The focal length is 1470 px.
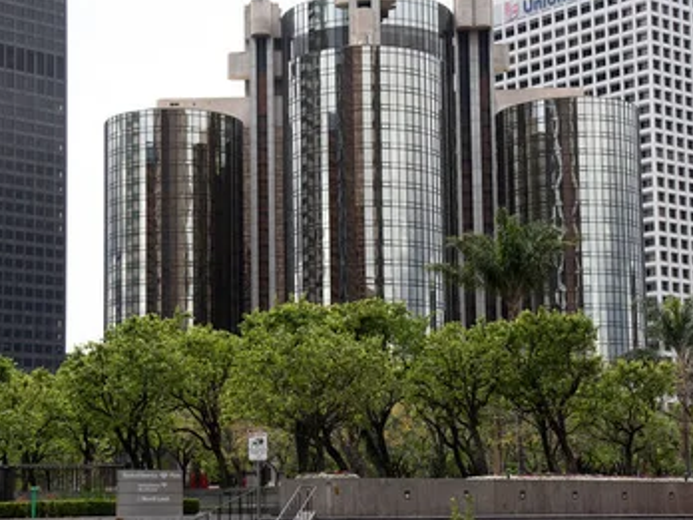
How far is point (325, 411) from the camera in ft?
197

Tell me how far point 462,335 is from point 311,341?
32.7 ft

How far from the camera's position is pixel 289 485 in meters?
42.9

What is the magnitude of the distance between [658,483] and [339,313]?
106ft

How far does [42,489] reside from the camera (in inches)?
1933

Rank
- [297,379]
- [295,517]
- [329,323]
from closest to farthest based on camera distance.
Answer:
[295,517]
[297,379]
[329,323]

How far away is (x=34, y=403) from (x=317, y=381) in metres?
22.7

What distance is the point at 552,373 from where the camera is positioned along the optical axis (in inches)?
2558

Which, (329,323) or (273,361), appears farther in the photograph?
(329,323)

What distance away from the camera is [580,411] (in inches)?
2760

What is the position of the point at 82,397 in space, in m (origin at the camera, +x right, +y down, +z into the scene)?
(-12.28, 6.40, 67.99)

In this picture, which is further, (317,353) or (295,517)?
(317,353)

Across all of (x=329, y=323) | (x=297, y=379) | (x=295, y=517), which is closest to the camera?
(x=295, y=517)

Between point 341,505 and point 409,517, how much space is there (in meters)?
2.24

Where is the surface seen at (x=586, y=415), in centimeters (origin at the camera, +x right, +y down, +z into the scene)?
(1177, 763, 7224)

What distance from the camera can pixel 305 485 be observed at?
42901mm

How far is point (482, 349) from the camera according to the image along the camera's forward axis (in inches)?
2519

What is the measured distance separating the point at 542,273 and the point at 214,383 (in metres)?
17.0

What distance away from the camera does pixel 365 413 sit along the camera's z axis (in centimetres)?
6399

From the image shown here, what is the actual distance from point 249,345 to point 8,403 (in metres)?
19.9

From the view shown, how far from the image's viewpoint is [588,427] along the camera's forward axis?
7931 centimetres

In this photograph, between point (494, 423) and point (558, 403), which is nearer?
point (558, 403)

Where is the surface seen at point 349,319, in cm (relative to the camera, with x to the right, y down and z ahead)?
(15, 303, 7430)
